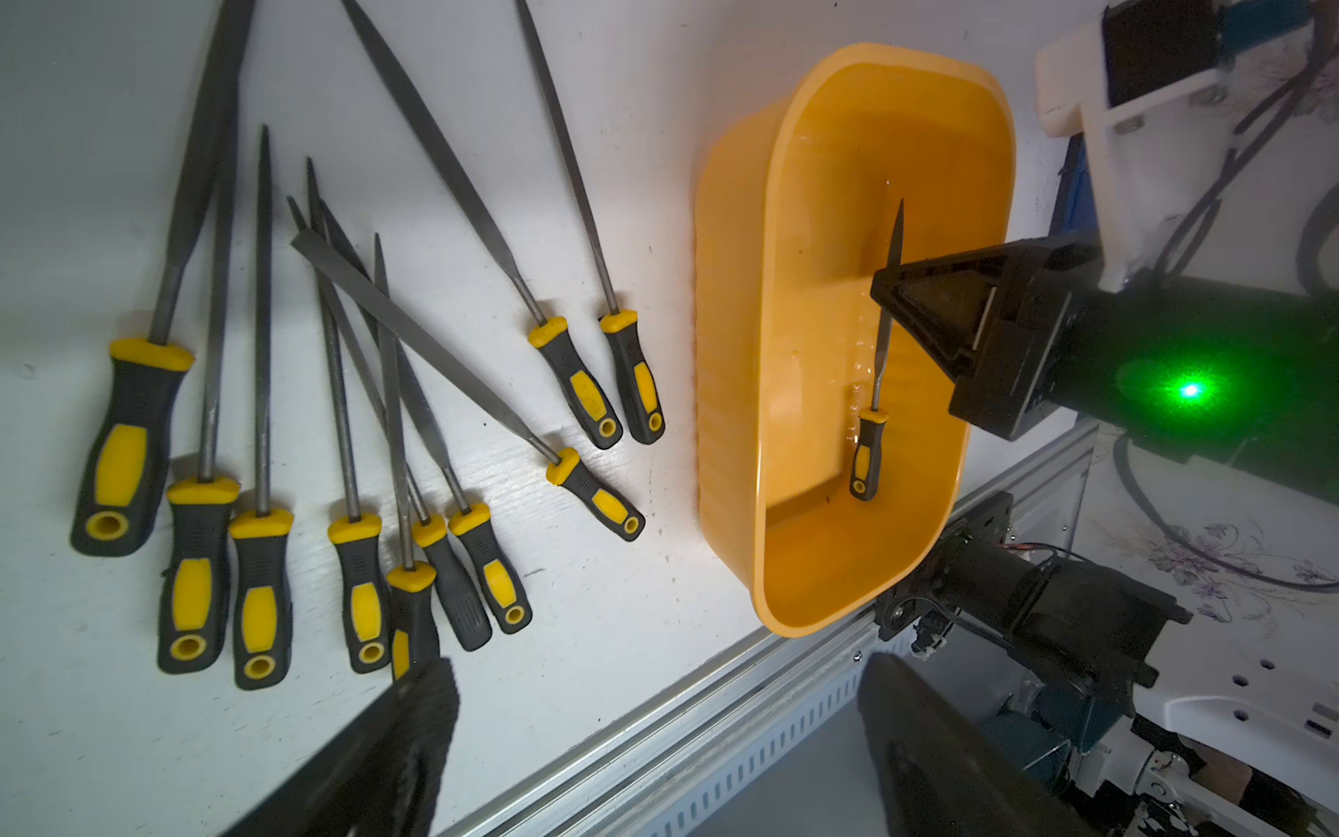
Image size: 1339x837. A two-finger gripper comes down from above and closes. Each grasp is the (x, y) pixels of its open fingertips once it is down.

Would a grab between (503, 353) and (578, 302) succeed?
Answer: Yes

